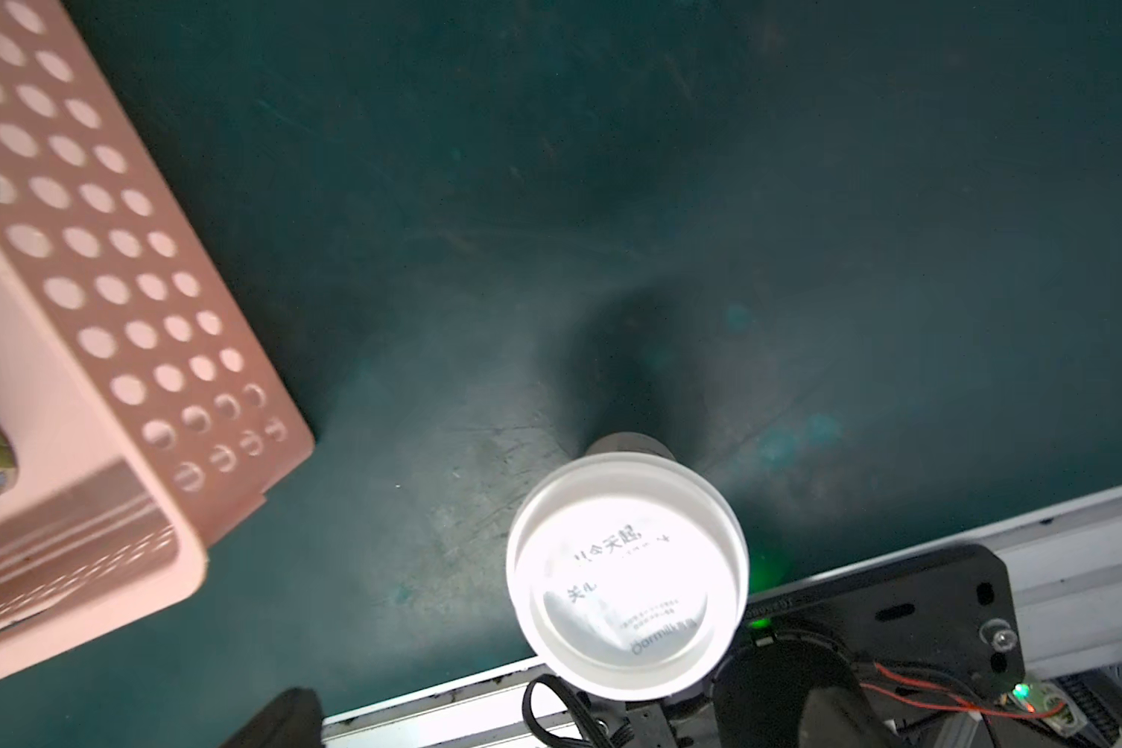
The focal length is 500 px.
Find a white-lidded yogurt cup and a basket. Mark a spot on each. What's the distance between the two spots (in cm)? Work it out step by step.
White-lidded yogurt cup: pixel (629, 569), depth ≈ 13.8 cm
Basket: pixel (63, 311), depth ≈ 13.6 cm
Difference in the image plane ≈ 16.8 cm
Depth difference = 13.8 - 13.6 = 0.2 cm
Distance = √(difference in the image plane² + depth difference²) = √(16.8² + 0.2²) = 16.8 cm
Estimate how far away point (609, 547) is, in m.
0.14
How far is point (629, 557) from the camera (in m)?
0.14
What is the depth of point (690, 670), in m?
0.14
